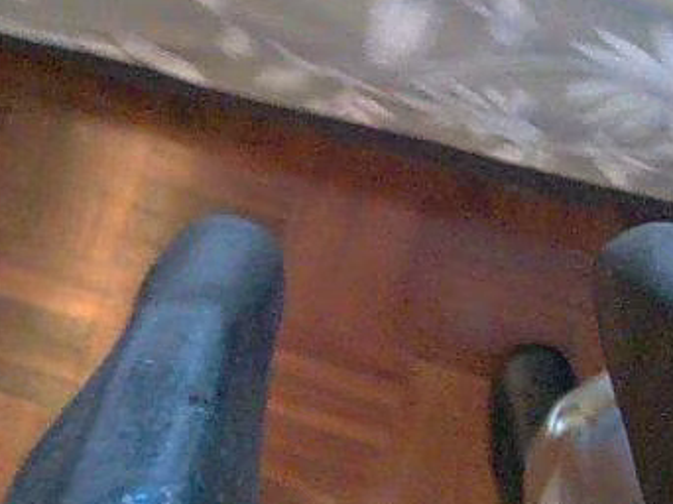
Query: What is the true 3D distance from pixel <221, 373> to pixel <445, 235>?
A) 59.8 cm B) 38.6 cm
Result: A
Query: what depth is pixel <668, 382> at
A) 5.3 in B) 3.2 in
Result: B
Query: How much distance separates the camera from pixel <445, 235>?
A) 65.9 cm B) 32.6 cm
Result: A
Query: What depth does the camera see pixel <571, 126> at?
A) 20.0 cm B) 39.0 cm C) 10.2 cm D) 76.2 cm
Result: B
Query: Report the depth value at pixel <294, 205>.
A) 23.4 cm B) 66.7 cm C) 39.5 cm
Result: B
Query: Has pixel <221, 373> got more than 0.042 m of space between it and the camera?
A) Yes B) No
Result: A
